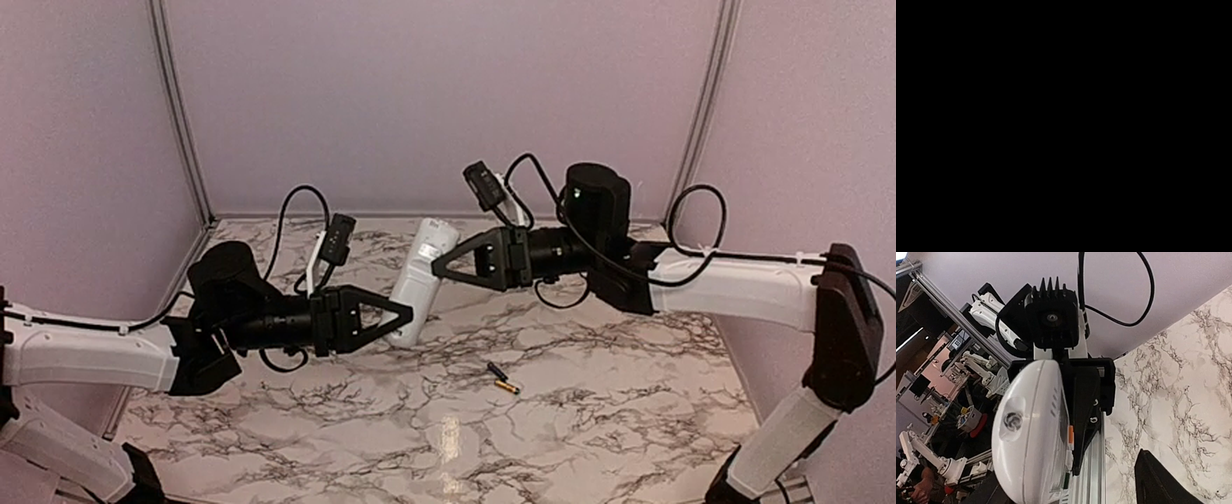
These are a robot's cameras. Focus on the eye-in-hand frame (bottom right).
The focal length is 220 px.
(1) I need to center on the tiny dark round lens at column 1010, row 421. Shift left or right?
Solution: left
